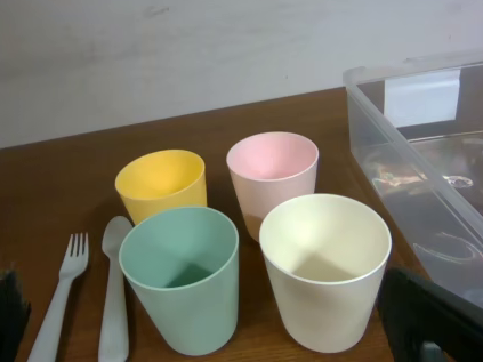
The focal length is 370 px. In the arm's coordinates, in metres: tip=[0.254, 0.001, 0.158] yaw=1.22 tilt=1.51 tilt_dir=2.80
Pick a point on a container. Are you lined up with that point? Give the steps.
Container: pixel (460, 115)
Spot straight below the gripper: below the image
Error right in the image ≈ 0.271 m
Error up in the image ≈ 0.322 m
Image right, in the arm's axes = (cos(yaw), sin(yaw)) = (cos(1.22), sin(1.22)) = (0.344, 0.939)
Image up, in the arm's axes = (-sin(yaw), cos(yaw)) = (-0.939, 0.344)
Move = error right × image right + error up × image up = 0.271 × (0.344, 0.939) + 0.322 × (-0.939, 0.344) = (-0.209, 0.365) m
New position = tip + move = (0.254, 0.001) + (-0.209, 0.365) = (0.045, 0.366) m
Length of the move = √((-0.209)² + 0.365²) = 0.421 m
Lined up (within 0.02 m)? 0.421 ≥ 0.02, so no
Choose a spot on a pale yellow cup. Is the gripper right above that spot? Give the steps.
Pale yellow cup: pixel (161, 179)
Spot straight below the gripper: below the image
Error right in the image ≈ -0.060 m
Error up in the image ≈ 0.229 m
Image right, in the arm's axes = (cos(yaw), sin(yaw)) = (cos(1.22), sin(1.22)) = (0.344, 0.939)
Image up, in the arm's axes = (-sin(yaw), cos(yaw)) = (-0.939, 0.344)
Move = error right × image right + error up × image up = -0.060 × (0.344, 0.939) + 0.229 × (-0.939, 0.344) = (-0.236, 0.022) m
New position = tip + move = (0.254, 0.001) + (-0.236, 0.022) = (0.018, 0.023) m
Length of the move = √((-0.236)² + 0.022²) = 0.237 m
Lined up (within 0.02 m)? 0.237 ≥ 0.02, so no
